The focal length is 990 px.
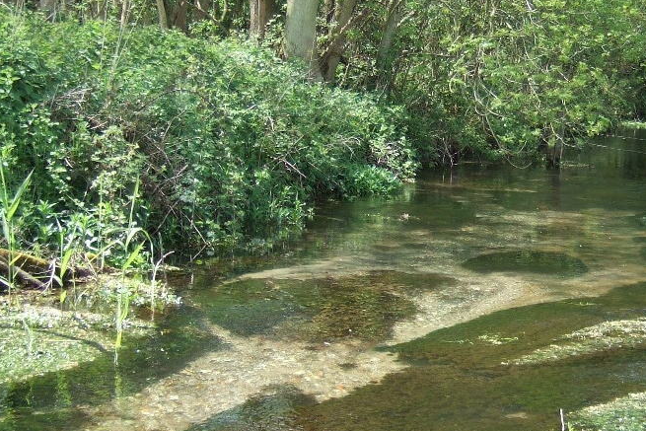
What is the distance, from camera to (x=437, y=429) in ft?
20.0

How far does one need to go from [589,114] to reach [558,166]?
4.22m

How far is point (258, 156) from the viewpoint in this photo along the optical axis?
13.8m

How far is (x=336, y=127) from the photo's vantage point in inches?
651

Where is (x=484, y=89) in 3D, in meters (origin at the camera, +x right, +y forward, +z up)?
(2.87, 17.42, 2.24)

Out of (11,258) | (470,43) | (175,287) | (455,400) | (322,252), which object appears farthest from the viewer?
(470,43)

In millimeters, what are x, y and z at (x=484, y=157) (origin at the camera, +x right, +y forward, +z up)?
(3705, 22445, 1335)

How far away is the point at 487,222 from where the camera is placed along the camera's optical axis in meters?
14.4

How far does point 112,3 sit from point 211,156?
8.15 meters

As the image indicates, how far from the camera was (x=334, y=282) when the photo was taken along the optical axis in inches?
405

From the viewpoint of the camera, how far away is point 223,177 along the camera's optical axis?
462 inches

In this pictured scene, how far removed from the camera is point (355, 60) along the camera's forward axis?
66.3 feet

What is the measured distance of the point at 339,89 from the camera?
18332 mm

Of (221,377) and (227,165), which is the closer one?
(221,377)

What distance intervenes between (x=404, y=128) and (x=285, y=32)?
311 centimetres

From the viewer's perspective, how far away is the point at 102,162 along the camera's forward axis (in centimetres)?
1014

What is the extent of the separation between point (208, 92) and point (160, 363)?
5.64 m

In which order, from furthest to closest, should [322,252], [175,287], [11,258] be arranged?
1. [322,252]
2. [175,287]
3. [11,258]

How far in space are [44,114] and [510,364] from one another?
5.36 meters

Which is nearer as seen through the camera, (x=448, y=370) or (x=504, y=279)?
(x=448, y=370)

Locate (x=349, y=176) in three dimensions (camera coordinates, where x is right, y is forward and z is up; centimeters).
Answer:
(46, 1684, 67)

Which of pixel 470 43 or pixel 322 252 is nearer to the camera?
pixel 322 252

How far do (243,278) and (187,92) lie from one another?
2.64 metres
